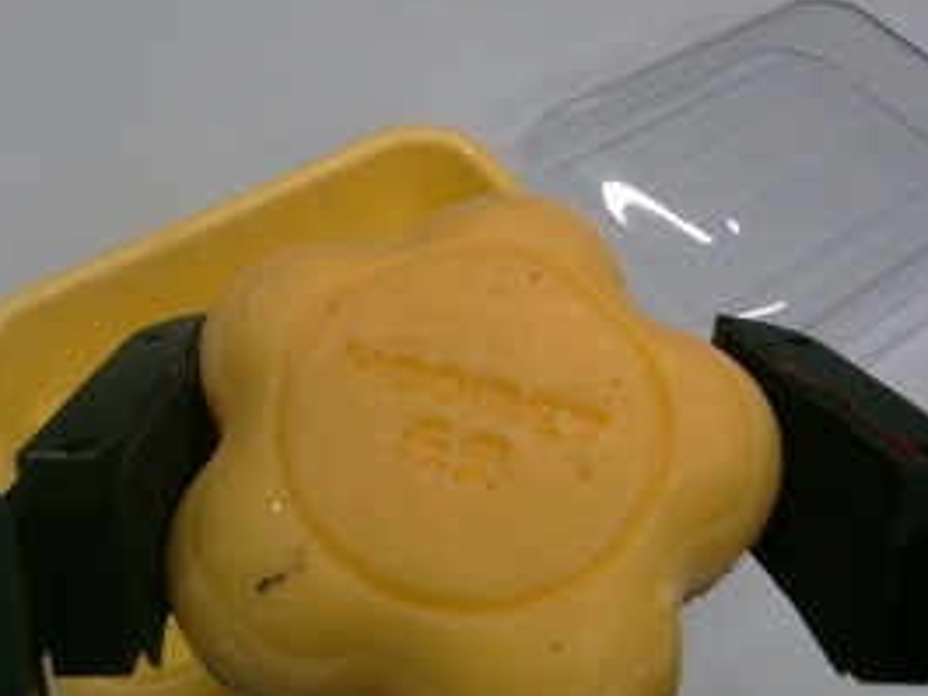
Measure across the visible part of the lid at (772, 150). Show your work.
True size ≈ 10.5 cm
Edges: (681, 53), (911, 298)
Size in pixels = √((911 − 681)² + (298 − 53)²) = 336 px
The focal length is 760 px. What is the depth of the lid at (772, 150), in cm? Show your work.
Distance = focal length × true size ÷ size in pixels = 760 × 10.5 ÷ 336 = 23.8 cm
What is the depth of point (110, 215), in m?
0.21
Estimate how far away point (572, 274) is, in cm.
6.8
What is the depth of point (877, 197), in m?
0.22
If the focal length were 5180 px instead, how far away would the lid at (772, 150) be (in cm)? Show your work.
Distance = focal length × true size ÷ size in pixels = 5180 × 10.5 ÷ 336 = 161.9 cm
